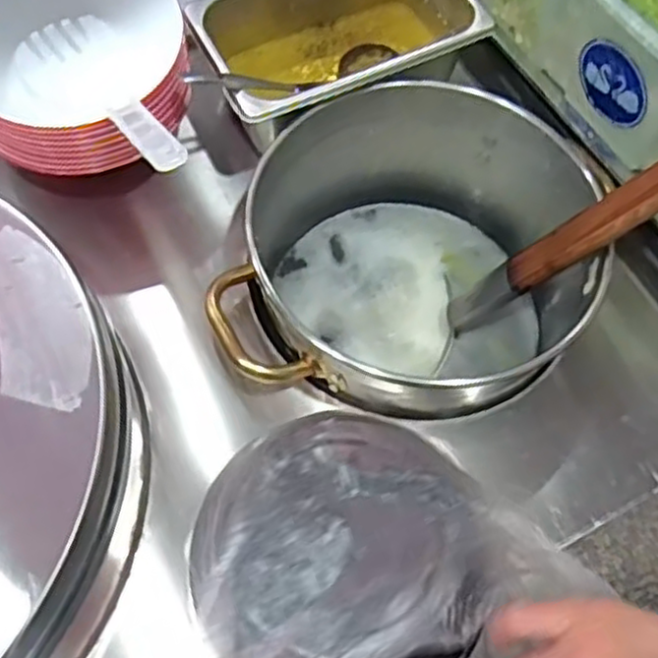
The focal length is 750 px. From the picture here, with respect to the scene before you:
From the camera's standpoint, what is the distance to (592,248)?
61.3 centimetres

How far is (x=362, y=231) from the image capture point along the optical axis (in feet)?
2.720

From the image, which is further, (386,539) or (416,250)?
(416,250)

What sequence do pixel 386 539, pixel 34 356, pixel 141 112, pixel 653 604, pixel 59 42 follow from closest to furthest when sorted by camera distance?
pixel 386 539 < pixel 34 356 < pixel 141 112 < pixel 59 42 < pixel 653 604

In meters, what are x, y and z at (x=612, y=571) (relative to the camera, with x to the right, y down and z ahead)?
(0.506, 0.434, 1.360)

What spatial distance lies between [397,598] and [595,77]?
57.8 centimetres

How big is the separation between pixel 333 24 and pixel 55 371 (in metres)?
0.486

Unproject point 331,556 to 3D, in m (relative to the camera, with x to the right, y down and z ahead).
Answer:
(0.001, 0.106, 0.353)

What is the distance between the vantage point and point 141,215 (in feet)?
2.669

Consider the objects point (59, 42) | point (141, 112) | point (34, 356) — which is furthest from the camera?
point (59, 42)

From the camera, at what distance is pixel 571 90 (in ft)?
2.548

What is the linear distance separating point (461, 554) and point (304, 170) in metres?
0.439

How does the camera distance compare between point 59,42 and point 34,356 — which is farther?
point 59,42

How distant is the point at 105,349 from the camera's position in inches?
20.81

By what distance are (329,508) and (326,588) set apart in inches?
1.52

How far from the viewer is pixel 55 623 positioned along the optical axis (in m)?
0.476

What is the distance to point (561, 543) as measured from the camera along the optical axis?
1.933 feet

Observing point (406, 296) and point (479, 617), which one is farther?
point (406, 296)

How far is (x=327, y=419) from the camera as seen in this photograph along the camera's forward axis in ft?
1.295

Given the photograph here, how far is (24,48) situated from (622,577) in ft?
4.145

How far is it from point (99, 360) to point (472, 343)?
1.304ft

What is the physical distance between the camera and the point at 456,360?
759 millimetres

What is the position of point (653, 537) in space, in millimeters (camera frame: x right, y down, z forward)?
(595, 382, 1396)
